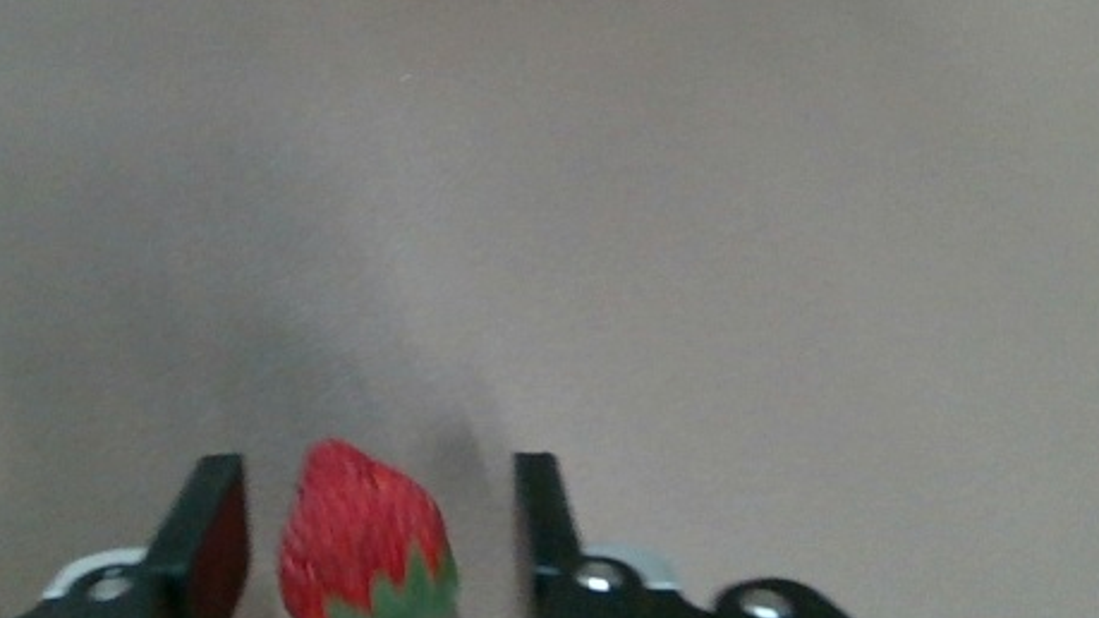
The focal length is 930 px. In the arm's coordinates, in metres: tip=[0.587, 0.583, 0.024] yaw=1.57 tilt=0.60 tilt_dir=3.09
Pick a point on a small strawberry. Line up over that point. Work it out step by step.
Small strawberry: pixel (369, 568)
Where the gripper would land: (380, 526)
Error right in the image ~ -0.002 m
Error up in the image ~ -0.007 m
Image right, in the arm's axes = (cos(yaw), sin(yaw)) = (cos(1.57), sin(1.57)) = (0.001, 1.000)
Image up, in the arm's axes = (-sin(yaw), cos(yaw)) = (-1.000, 0.001)
Move = error right * image right + error up * image up = -0.002 * (0.001, 1.000) + (-0.007) * (-1.000, 0.001) = (0.007, -0.002) m
Goal = tip + move = (0.587, 0.583) + (0.007, -0.002) = (0.594, 0.581) m
Distance to move = sqrt(0.007**2 + (-0.002)**2) = 0.007 m
Lined up already (within 0.02 m)? 0.007 < 0.02, so yes
